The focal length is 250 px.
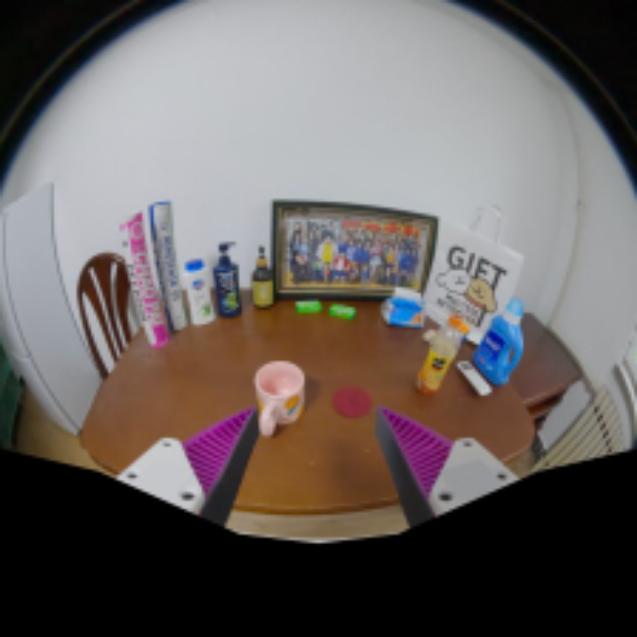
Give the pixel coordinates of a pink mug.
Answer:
[280,393]

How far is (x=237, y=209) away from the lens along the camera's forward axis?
2.641ft

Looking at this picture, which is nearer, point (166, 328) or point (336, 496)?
point (336, 496)

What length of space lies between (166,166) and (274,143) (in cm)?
42.3

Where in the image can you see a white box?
[473, 282]

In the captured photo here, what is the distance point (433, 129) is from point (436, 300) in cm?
69.0

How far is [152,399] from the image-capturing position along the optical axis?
47.2 cm

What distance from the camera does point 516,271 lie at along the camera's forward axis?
56.3 centimetres

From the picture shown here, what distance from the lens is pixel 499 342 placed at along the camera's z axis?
1.865 feet

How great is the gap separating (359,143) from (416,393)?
0.826 metres

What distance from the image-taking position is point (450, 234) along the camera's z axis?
2.381 ft

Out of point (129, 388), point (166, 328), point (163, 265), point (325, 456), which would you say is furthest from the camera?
point (166, 328)

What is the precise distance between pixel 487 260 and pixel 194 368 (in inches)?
35.97

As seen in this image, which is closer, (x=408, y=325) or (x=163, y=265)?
(x=163, y=265)

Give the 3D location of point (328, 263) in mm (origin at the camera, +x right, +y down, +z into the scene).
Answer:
(30, -195, 884)

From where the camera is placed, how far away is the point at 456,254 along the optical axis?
0.725 metres

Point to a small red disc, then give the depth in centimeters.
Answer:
(354,405), 52.7 centimeters

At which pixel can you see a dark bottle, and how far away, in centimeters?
[263, 280], 79.1 centimeters

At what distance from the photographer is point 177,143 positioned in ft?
2.038

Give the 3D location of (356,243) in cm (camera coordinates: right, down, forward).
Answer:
(13.3, -26.8, 86.6)

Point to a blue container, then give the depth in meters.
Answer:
[501, 348], 0.557 meters

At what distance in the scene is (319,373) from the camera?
0.606m

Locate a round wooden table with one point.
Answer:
(172, 399)
